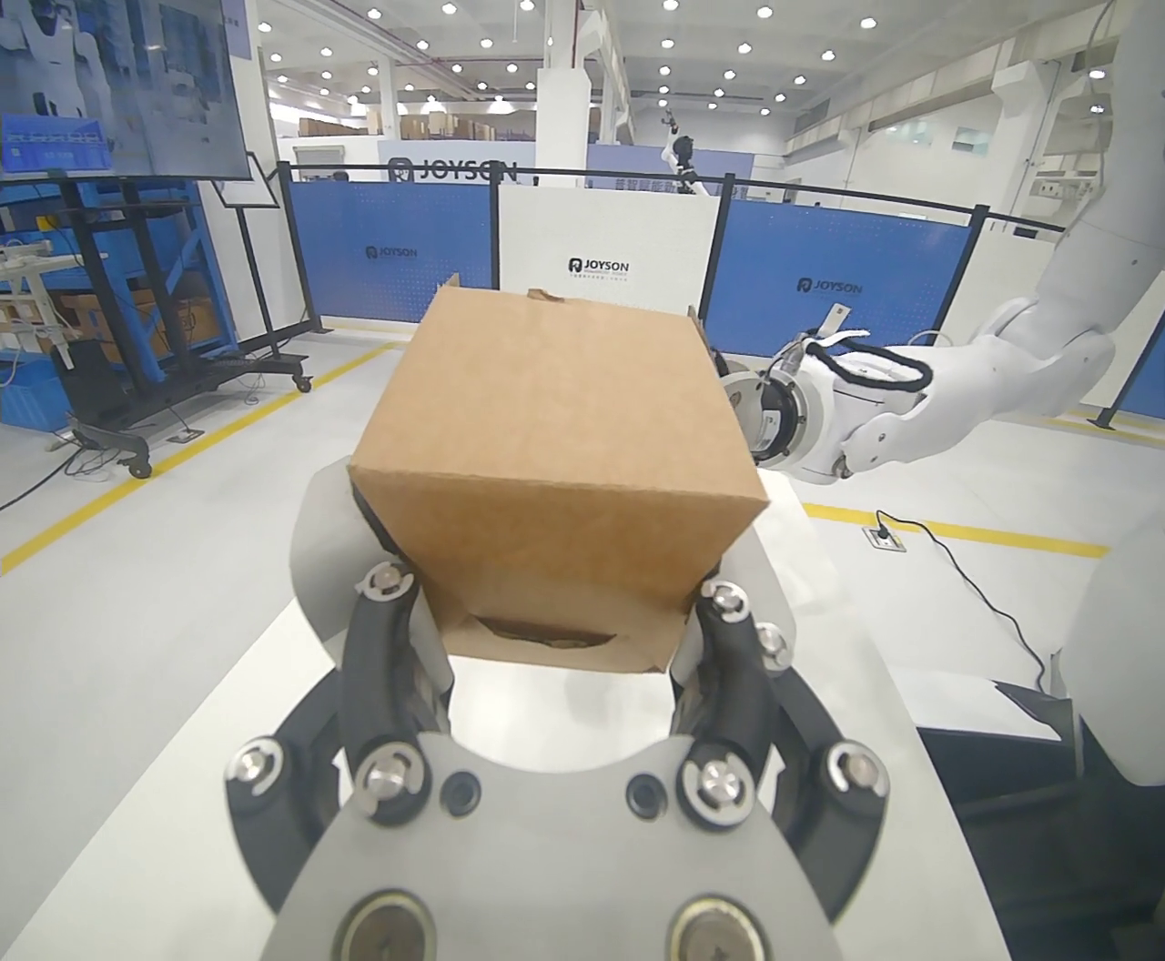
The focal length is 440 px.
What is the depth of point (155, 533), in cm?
139.5
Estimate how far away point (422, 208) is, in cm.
285.0
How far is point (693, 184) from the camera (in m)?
2.52
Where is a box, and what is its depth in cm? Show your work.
Location: (556, 459)
Endpoints: (355, 451), (758, 512)
Span in the image = √((758 − 355)² + (512 − 451)²) = 408 px
Physical span ≈ 7.6 cm
Distance = focal length × physical span / span in the image = 440 × 7.6 / 408 = 8.2 cm
